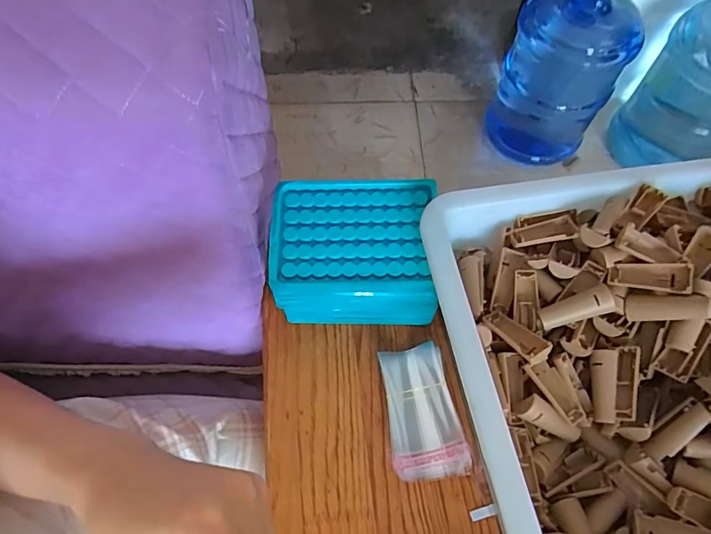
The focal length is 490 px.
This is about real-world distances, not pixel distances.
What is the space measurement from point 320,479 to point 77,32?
34.9 centimetres

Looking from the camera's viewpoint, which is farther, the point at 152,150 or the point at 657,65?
the point at 657,65

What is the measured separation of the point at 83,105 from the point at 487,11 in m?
1.626

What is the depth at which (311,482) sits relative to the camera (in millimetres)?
390

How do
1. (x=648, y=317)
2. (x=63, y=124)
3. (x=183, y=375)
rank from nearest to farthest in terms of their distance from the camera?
(x=63, y=124) < (x=648, y=317) < (x=183, y=375)

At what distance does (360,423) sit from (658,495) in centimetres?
21.6

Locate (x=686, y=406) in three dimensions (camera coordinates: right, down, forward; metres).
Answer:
(0.221, 0.094, 0.328)

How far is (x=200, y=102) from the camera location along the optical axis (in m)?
0.284

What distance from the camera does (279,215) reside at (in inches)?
15.61

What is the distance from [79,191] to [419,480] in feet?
1.073

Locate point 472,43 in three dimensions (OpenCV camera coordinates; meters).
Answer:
(0.351, -0.667, 1.509)

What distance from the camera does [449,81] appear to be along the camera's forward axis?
143.2 cm

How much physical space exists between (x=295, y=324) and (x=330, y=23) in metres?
1.339

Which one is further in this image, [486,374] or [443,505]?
[443,505]

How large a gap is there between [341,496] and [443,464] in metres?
0.087

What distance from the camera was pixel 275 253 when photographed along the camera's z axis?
382 millimetres

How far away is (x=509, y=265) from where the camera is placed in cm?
38.8

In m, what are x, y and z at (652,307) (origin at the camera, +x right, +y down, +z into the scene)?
(0.208, 0.029, 0.348)

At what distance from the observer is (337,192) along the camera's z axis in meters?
0.406

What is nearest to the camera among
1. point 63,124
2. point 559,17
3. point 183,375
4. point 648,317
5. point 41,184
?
point 63,124

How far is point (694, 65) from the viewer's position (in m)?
1.145

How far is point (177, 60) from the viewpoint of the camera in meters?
0.280

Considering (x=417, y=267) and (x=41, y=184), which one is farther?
(x=417, y=267)
